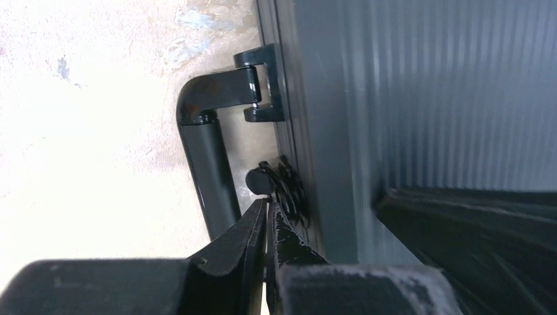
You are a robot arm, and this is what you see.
Pick the farther one: pixel [40, 15] or pixel [535, 113]. Pixel [40, 15]
How far into the scene is pixel [355, 283], counting from the camera in millimeters? Roughly is fine. 32 mm
From this vantage point, how far off is pixel [341, 154] in millimeters? Roughly is fine. 101 mm
Is pixel [354, 54] in excess of 200 mm from the lens? (Y/N) N
Is pixel [198, 187] more than 100 mm from where the picture was taken? (Y/N) Y
Camera distance of pixel [512, 49] in millimeters? Roughly is fine. 105 mm
